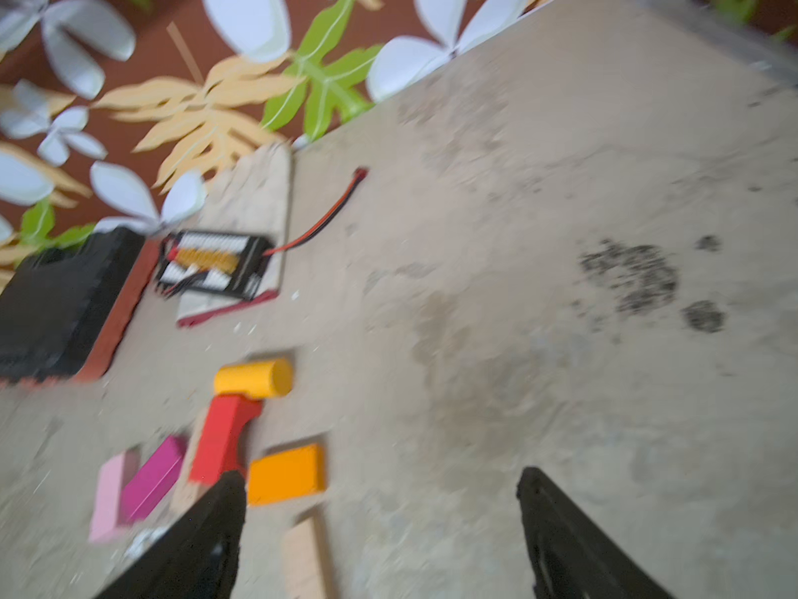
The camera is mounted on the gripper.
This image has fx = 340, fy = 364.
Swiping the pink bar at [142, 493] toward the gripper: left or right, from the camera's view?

right

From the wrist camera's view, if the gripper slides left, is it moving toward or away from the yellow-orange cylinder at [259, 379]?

toward

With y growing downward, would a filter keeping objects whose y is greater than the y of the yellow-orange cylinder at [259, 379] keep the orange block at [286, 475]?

yes

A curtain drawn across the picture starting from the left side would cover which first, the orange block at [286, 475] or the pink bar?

the pink bar

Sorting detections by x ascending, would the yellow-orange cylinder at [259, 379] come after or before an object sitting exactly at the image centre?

before

